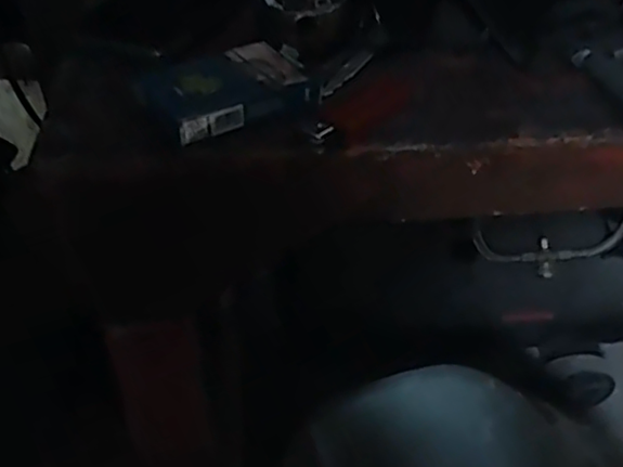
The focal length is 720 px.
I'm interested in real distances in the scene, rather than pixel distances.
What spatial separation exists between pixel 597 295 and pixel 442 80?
0.576 meters

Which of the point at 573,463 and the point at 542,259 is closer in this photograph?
the point at 573,463

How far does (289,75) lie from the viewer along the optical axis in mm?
383

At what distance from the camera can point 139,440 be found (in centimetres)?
64.5

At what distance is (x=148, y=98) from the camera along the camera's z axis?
1.231 ft

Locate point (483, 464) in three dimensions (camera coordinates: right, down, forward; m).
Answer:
(0.153, 0.204, 0.626)

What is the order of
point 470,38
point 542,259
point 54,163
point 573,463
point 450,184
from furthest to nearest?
point 542,259, point 573,463, point 470,38, point 450,184, point 54,163

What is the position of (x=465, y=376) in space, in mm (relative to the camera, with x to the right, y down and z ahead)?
(146, 135, 672)

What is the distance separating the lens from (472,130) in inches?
14.89

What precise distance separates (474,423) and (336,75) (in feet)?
1.223

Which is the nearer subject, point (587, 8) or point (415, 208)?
point (415, 208)

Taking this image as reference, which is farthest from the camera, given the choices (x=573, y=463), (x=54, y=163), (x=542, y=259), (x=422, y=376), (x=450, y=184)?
(x=542, y=259)

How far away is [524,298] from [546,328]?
0.074m

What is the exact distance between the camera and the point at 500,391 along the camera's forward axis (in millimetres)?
650

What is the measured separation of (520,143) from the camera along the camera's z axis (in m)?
0.378

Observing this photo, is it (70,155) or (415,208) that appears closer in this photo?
(70,155)

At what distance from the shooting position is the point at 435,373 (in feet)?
2.248

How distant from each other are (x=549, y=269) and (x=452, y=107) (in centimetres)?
52.1

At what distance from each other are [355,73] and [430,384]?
361 mm

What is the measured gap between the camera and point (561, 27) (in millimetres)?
446

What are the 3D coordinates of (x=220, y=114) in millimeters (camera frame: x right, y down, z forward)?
(-45, -59, 366)

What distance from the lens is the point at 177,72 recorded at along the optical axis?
395 mm

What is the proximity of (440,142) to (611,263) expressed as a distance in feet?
1.955
